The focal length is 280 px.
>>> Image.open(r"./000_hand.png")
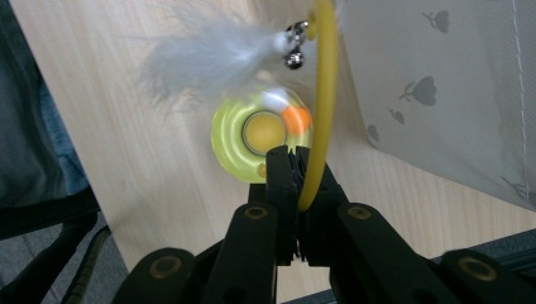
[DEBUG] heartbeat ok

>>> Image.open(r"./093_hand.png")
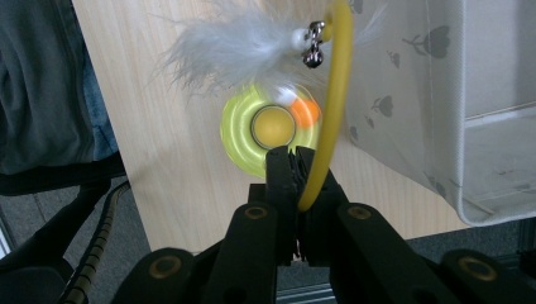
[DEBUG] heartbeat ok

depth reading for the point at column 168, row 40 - 326 mm
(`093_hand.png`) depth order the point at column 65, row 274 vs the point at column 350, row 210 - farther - The point at column 65, row 274
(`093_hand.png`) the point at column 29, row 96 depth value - 330 mm
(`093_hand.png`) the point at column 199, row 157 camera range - 362 mm
